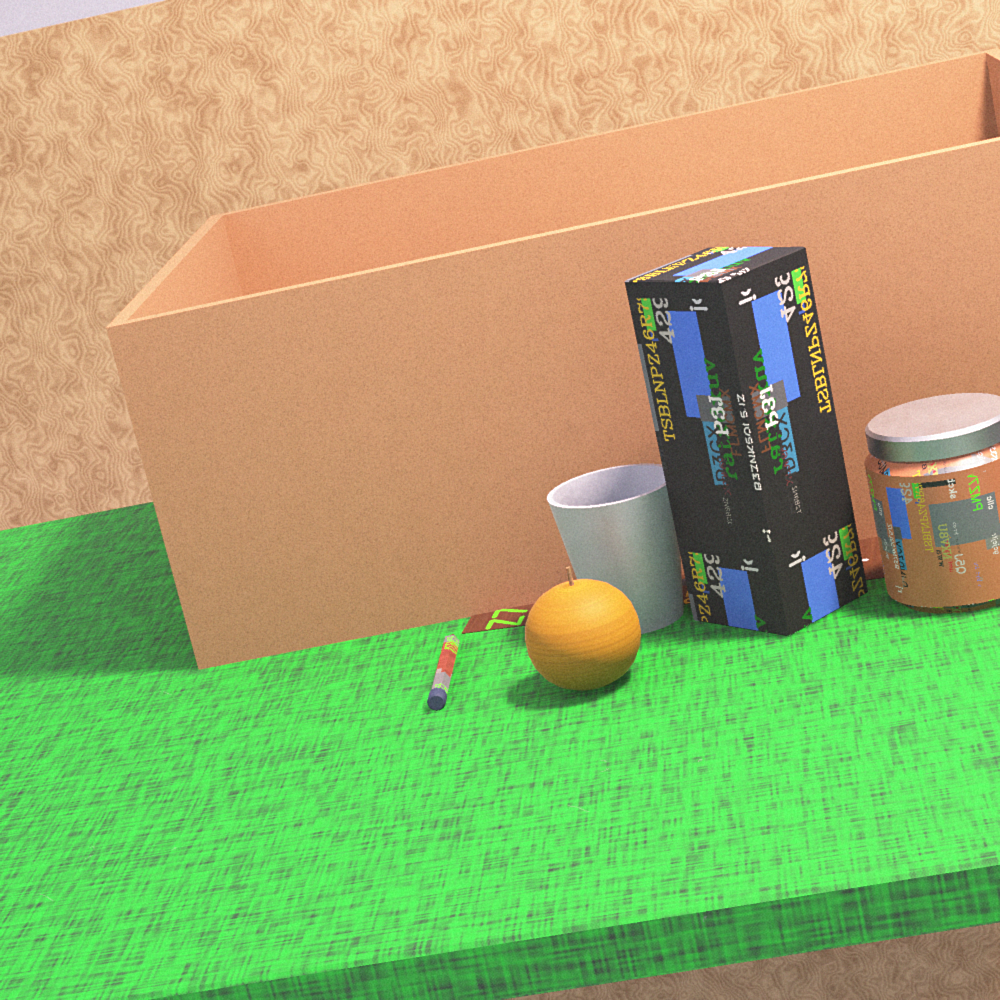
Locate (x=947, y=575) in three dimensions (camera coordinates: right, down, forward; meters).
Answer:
(0.237, 0.040, 1.199)

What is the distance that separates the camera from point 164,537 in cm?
137.1

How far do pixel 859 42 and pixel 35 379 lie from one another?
2.570 ft

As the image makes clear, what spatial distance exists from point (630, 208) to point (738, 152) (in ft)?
0.295

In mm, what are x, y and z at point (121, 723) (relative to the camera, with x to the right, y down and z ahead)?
(-223, 132, 1331)

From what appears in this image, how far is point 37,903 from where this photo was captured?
1.107m

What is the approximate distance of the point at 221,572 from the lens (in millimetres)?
1376

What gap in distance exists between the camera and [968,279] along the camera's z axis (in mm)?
1310

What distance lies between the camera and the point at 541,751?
1152mm

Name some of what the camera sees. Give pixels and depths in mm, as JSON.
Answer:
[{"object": "jar", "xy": [938, 501], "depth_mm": 1187}, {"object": "cup", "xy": [624, 537], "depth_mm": 1259}]

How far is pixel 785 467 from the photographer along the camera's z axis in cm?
121.6

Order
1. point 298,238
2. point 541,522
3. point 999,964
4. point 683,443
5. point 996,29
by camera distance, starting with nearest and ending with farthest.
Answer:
1. point 683,443
2. point 541,522
3. point 298,238
4. point 996,29
5. point 999,964

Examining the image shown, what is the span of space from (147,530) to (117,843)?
1.997ft

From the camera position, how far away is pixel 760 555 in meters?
1.224

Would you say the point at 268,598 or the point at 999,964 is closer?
the point at 268,598

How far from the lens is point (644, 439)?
52.90 inches

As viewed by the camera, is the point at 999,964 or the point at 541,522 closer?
the point at 541,522

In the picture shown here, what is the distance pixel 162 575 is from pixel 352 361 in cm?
34.5
